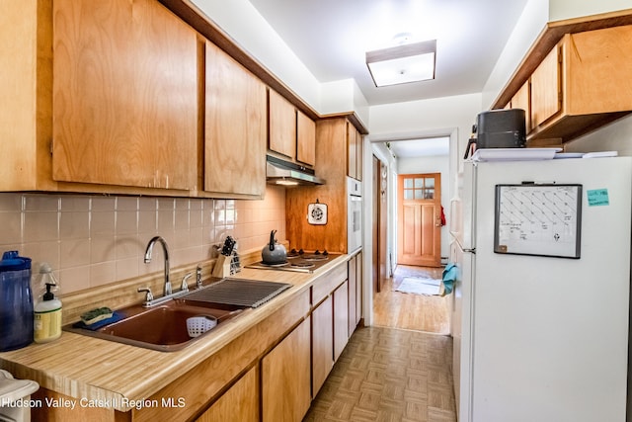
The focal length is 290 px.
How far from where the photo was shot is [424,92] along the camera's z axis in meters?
2.90

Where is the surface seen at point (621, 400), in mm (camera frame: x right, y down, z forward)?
(1300, 806, 1235)

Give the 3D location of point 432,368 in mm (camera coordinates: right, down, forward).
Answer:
(963, 1303, 2410)

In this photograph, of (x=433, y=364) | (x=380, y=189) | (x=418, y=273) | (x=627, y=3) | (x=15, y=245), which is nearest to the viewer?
(x=15, y=245)

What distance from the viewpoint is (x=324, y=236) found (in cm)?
272

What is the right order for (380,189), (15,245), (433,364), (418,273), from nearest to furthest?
(15,245) → (433,364) → (380,189) → (418,273)

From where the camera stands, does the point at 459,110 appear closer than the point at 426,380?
No

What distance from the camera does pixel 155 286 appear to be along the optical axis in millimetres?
1411

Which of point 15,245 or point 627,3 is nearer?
point 15,245

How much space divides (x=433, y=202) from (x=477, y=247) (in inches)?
198

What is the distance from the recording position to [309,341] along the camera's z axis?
1781 millimetres

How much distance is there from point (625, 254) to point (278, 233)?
2199 millimetres

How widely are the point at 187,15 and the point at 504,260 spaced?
1.81 m

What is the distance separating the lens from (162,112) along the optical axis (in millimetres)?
1130

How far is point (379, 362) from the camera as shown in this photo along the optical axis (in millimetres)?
2504

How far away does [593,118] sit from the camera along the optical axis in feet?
4.53

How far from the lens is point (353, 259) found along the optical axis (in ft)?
9.53

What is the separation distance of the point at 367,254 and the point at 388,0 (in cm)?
238

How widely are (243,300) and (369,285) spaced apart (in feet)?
7.29

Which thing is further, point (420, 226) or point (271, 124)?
point (420, 226)

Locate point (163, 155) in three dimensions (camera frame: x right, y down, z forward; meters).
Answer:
(-0.60, -0.22, 1.14)

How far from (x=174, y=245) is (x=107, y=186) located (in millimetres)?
648

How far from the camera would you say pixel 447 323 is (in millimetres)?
3316
